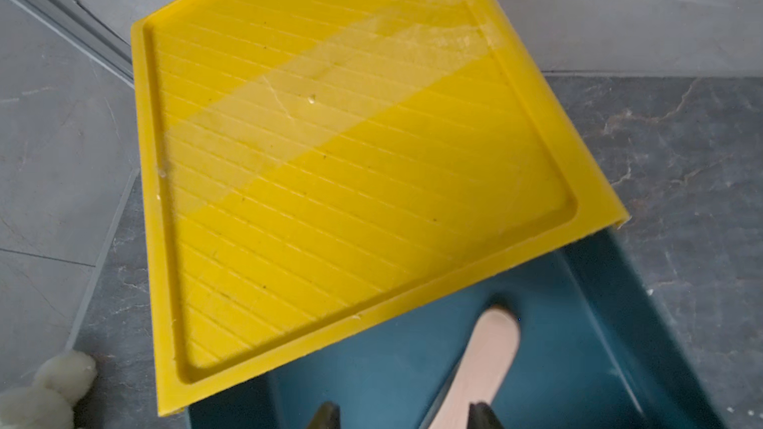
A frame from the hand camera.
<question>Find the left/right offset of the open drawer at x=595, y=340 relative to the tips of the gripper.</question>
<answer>right by 9.0 cm</answer>
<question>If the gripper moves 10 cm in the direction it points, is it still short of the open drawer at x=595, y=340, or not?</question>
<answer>nope</answer>
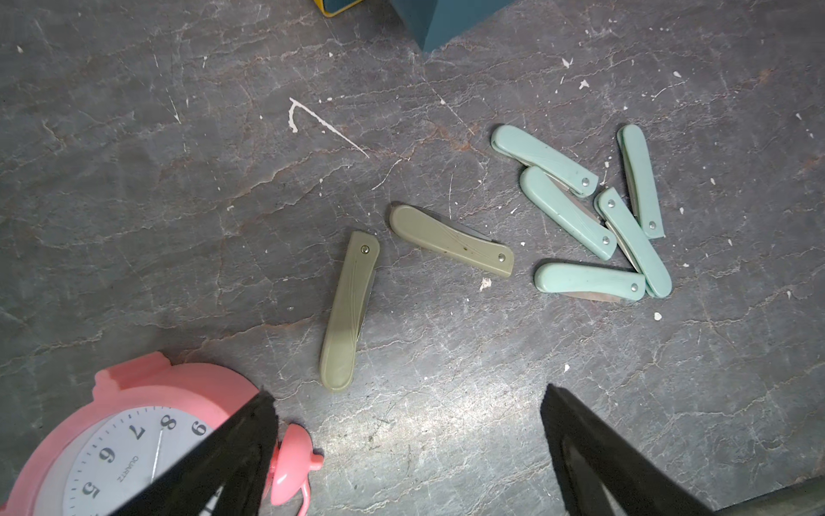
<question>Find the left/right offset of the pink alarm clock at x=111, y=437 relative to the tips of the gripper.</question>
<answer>left by 15.3 cm</answer>
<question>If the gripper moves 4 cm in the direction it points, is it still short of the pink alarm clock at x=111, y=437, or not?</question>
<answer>nope</answer>
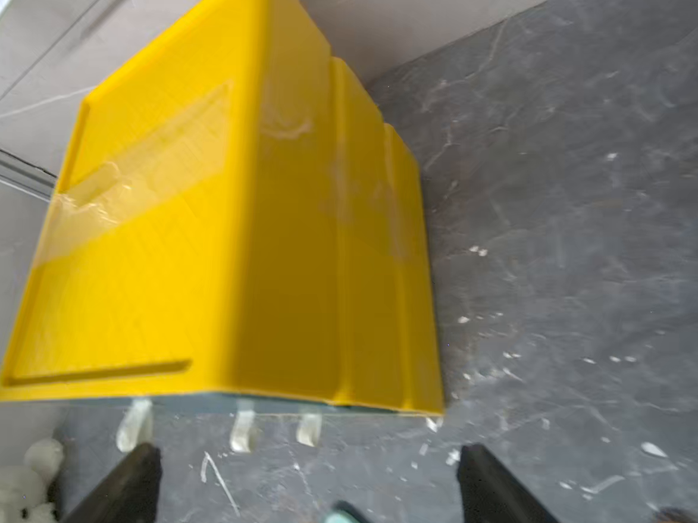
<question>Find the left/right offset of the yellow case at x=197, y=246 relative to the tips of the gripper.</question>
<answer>left by 4.8 cm</answer>
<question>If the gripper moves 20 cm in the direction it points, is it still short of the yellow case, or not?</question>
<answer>nope</answer>
